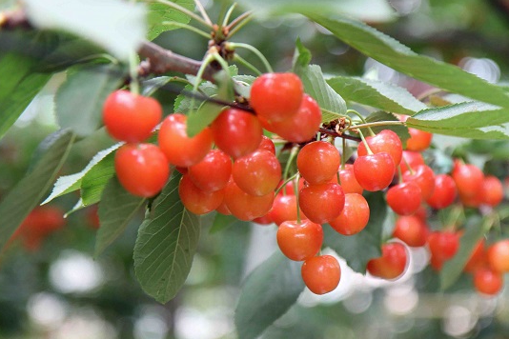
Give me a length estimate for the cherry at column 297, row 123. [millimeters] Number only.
19
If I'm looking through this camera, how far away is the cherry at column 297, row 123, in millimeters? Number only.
343
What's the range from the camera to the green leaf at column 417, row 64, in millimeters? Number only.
342
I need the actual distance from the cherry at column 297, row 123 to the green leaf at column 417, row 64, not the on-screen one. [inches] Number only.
1.9
